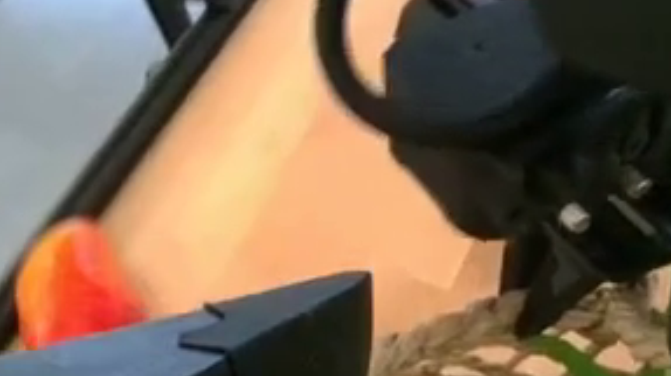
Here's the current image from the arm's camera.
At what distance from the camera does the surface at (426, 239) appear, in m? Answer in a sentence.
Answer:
The range from the camera to the surface at (426, 239) is 0.500 metres.
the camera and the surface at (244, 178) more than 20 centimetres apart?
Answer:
yes
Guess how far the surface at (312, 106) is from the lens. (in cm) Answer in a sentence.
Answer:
Looking through the camera, the surface at (312, 106) is about 58.1 centimetres away.
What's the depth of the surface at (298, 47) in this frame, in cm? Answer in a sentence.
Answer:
The camera sees the surface at (298, 47) at a depth of 61.6 centimetres.
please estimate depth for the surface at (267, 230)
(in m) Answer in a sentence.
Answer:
The estimated depth of the surface at (267, 230) from the camera is 0.530 metres.
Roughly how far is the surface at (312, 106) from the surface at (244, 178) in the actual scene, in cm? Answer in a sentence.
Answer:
Measured point to point, the surface at (312, 106) and the surface at (244, 178) are 7.6 centimetres apart.
